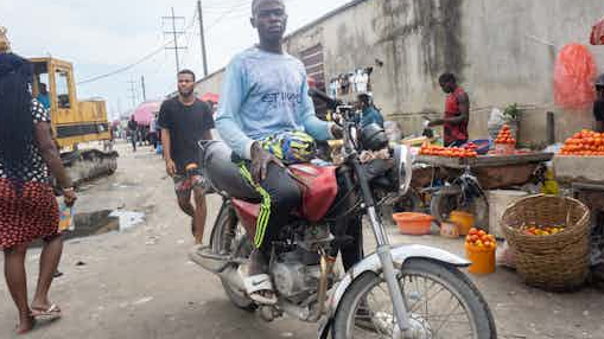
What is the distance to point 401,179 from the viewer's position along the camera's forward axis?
2572 mm

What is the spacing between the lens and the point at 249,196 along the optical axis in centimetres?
306

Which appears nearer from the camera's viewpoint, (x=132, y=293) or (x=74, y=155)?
(x=132, y=293)

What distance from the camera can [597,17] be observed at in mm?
7108

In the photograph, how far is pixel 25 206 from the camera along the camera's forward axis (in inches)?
150

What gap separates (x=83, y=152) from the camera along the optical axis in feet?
52.1

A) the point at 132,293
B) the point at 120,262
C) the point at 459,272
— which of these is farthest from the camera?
the point at 120,262

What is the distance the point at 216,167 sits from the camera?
132 inches

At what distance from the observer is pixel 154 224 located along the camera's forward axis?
26.4ft

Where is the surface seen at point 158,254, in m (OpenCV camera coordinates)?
(-1.77, 1.04, 6.05)

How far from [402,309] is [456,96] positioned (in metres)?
5.45

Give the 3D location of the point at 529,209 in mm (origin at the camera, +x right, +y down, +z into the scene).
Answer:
(2093, 365, 4542)

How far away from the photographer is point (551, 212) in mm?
4450

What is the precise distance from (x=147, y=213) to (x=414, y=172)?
5069 millimetres

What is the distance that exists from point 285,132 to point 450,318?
4.70 ft

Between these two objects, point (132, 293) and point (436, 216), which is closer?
point (132, 293)

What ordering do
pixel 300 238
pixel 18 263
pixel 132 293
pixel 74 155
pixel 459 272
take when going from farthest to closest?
pixel 74 155 > pixel 132 293 > pixel 18 263 > pixel 300 238 > pixel 459 272

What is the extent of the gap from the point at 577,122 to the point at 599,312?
15.6 feet

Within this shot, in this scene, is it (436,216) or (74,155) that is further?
(74,155)

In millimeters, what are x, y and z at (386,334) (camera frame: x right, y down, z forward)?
(436, 856, 2559)

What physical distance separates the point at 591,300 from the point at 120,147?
133 ft

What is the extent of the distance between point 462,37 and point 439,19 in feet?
2.84

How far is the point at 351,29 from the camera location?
45.8 feet
